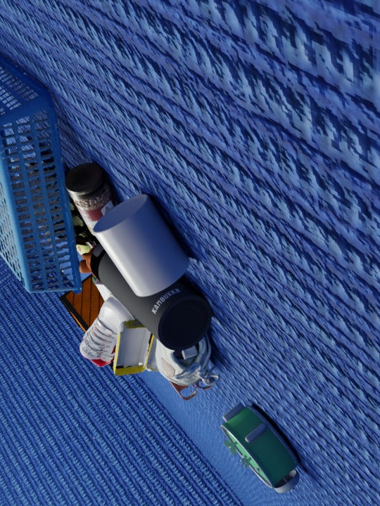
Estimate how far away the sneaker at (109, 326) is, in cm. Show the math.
Opposite edges: (119, 302), (89, 360)
True size parallel to the image plane ≈ 12.0 cm
Size in pixels = √((119 − 89)² + (360 − 302)²) = 65 px
Focal length ≈ 650 px
Distance = focal length × true size / size in pixels = 650 × 12.0 / 65 = 120.0 cm
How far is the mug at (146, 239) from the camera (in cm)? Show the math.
Opposite edges: (115, 205), (169, 286)
True size parallel to the image plane ≈ 11.9 cm
Size in pixels = √((169 − 115)² + (286 − 205)²) = 97 px
Distance = focal length × true size / size in pixels = 650 × 11.9 / 97 = 79.7 cm
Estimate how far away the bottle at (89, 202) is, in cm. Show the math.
Opposite edges: (86, 162), (92, 233)
True size parallel to the image plane ≈ 10.3 cm
Size in pixels = √((92 − 86)² + (233 − 162)²) = 71 px
Distance = focal length × true size / size in pixels = 650 × 10.3 / 71 = 94.3 cm
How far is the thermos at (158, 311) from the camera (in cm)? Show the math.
Opposite edges: (98, 244), (203, 338)
True size parallel to the image plane ≈ 20.8 cm
Size in pixels = √((203 − 98)² + (338 − 244)²) = 141 px
Distance = focal length × true size / size in pixels = 650 × 20.8 / 141 = 95.9 cm
